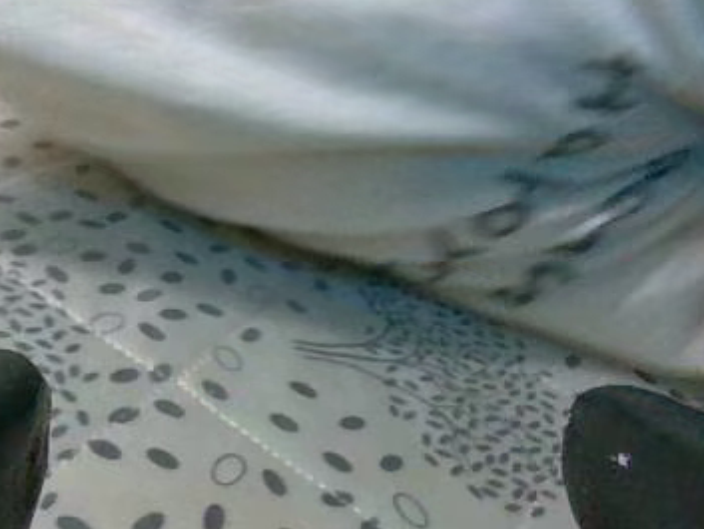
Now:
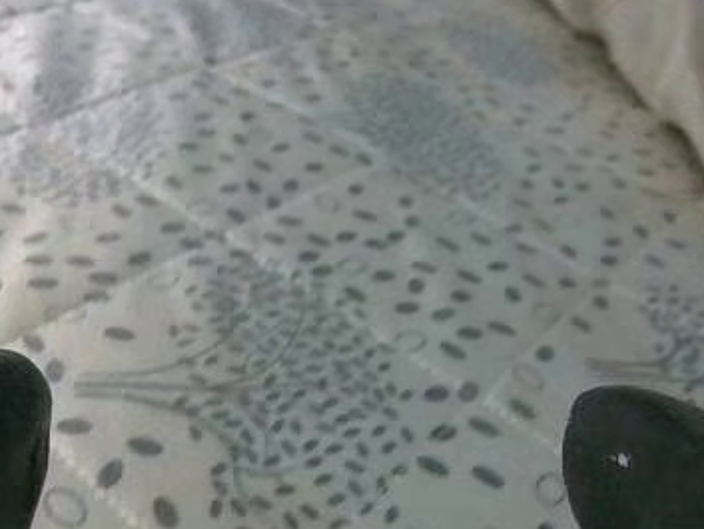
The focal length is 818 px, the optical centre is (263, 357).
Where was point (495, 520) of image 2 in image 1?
[163, 502]
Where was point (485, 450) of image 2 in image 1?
[166, 431]
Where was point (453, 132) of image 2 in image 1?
hidden
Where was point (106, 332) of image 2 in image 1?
out of view
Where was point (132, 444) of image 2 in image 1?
out of view
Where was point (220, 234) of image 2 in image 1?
out of view
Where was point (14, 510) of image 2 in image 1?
on the gripper
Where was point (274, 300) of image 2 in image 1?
out of view
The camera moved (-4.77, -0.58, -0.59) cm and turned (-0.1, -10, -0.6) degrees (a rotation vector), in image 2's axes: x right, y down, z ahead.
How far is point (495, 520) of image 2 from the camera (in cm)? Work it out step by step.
Same point in image 1: (163, 502)
Lens distortion: small
Corrected for the turn = (163, 502) rotated by (0.1, 10, 0.6) degrees = (305, 499)
Shift in x = 305 - 495 = -190 px
Pixels from centre = 305 - 263 = 42 px
Depth = (focal length × move right - pixels from centre × move ahead) / shift = (818 × (-4.77) - 42 × (-0.59)) / (-190) = (-3901.86 - (-24.78)) / (-190) = -3877.08 / (-190) = 20.4 cm
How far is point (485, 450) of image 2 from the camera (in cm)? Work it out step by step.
Same point in image 1: (166, 431)
Lens distortion: small
Corrected for the turn = (166, 431) rotated by (0.1, 10, 0.6) degrees = (309, 429)
Shift in x = 309 - 485 = -176 px
Pixels from centre = 309 - 263 = 46 px
Depth = (focal length × move right - pixels from centre × move ahead) / shift = (818 × (-4.77) - 46 × (-0.59)) / (-176) = (-3901.86 - (-27.14)) / (-176) = -3874.72 / (-176) = 22.0 cm
